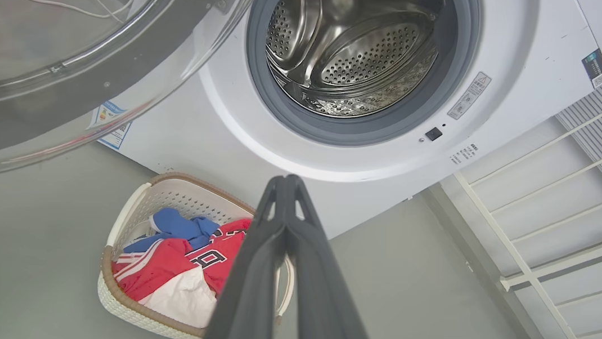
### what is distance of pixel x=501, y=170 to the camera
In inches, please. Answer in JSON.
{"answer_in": 67.0}

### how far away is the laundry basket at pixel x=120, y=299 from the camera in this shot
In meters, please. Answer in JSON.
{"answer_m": 0.334}

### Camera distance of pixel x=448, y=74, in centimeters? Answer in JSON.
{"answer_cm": 42.9}

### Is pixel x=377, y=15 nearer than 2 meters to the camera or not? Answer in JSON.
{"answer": true}

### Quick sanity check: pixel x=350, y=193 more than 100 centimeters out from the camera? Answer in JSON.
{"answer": false}

